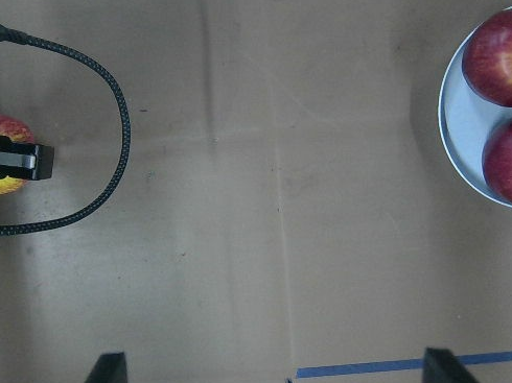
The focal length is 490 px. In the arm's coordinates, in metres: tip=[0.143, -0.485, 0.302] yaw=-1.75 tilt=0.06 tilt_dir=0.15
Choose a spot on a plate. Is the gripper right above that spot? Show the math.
Plate: at (467, 117)
Going straight down, the gripper lands at: (258, 235)
Gap right in the picture: about 0.191 m
Gap up in the picture: about 0.106 m
Picture right, in the arm's axes = (cos(yaw), sin(yaw)) = (cos(-1.75), sin(-1.75)) = (-0.178, -0.984)
Picture up, in the arm's axes = (-sin(yaw), cos(yaw)) = (0.984, -0.178)
Move = gap right * picture right + gap up * picture up = 0.191 * (-0.178, -0.984) + 0.106 * (0.984, -0.178) = (0.070, -0.207) m
Target = tip + move = (0.143, -0.485) + (0.070, -0.207) = (0.213, -0.692) m
Length of the move = sqrt(0.070^2 + (-0.207)^2) = 0.219 m
Lined up (within 0.02 m)? 0.219 >= 0.02, so no
